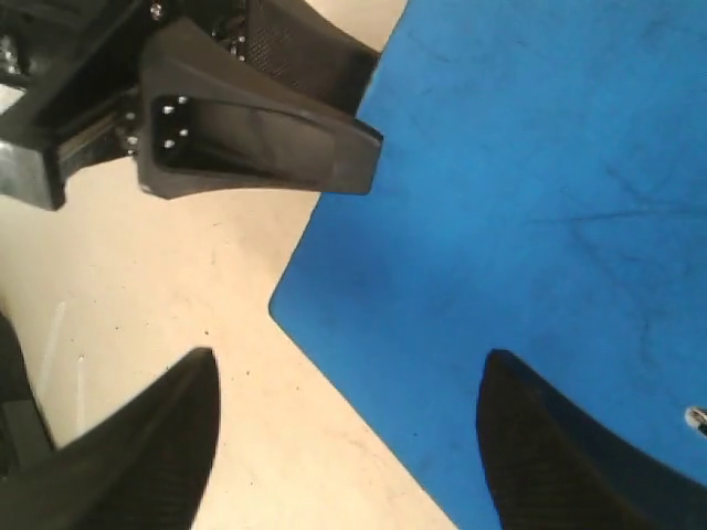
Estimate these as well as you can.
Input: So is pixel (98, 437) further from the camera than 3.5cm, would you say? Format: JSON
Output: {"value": true}
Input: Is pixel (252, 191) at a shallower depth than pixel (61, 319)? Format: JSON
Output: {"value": true}
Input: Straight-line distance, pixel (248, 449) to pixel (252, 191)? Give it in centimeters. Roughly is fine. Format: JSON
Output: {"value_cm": 13}
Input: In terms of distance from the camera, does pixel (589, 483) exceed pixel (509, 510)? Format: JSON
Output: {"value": false}
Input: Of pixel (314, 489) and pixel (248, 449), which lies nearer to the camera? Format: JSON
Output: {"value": "pixel (314, 489)"}
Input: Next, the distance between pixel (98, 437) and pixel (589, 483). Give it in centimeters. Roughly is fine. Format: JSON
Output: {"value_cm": 7}
